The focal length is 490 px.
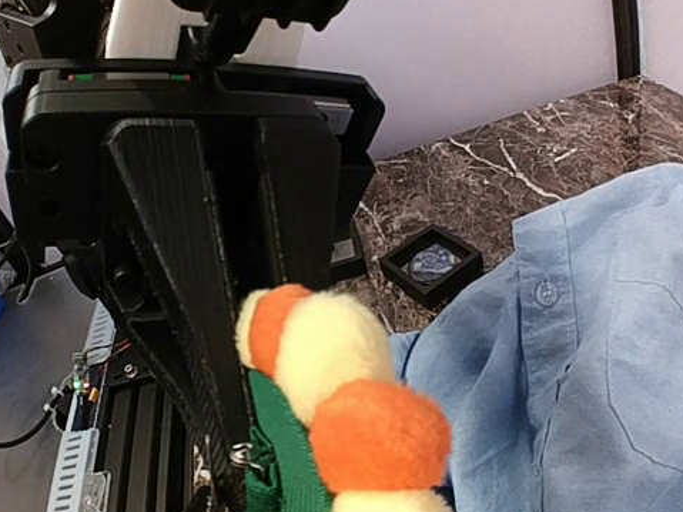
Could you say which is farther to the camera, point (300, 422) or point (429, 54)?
point (429, 54)

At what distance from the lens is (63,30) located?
169 millimetres

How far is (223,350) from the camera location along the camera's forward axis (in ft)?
0.27

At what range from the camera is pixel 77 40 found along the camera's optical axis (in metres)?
0.18

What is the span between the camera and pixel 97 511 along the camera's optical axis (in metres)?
0.33

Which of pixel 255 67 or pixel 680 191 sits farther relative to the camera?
pixel 680 191

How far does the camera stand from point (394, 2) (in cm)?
55.0

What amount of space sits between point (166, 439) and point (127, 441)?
0.149 ft

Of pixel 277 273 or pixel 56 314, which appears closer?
pixel 277 273

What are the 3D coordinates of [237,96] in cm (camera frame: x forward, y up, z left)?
(10.7, 3.7, 2.4)

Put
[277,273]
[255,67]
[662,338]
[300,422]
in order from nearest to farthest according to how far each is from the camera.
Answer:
[300,422]
[277,273]
[255,67]
[662,338]

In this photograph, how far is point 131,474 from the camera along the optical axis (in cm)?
35.2

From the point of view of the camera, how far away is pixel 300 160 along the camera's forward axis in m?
0.10

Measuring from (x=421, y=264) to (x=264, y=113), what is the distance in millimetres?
351

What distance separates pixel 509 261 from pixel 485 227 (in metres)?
0.23

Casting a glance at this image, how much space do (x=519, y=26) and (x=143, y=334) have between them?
26.15 inches

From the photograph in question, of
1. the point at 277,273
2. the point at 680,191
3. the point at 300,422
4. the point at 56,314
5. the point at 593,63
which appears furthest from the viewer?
the point at 593,63

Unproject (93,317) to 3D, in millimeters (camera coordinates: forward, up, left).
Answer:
(538, -75, 300)

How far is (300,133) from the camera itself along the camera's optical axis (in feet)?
0.35

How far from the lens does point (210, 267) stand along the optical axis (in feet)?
0.28

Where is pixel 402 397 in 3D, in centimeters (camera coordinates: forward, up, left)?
(5.2, -1.6, -0.7)

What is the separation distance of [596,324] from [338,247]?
0.33 m

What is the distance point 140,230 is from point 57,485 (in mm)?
406
